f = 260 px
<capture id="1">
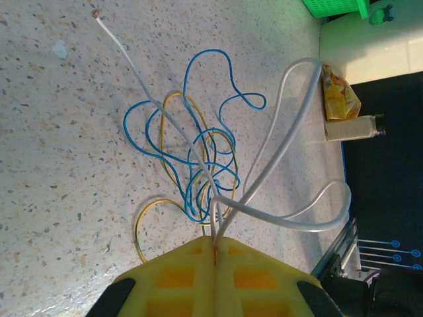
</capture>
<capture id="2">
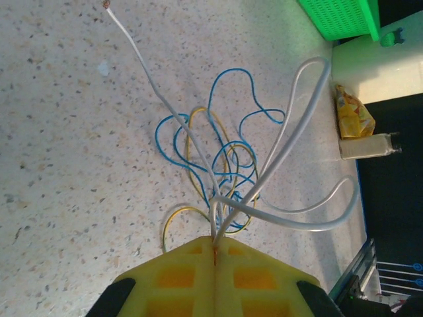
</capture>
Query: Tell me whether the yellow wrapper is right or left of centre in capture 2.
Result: right
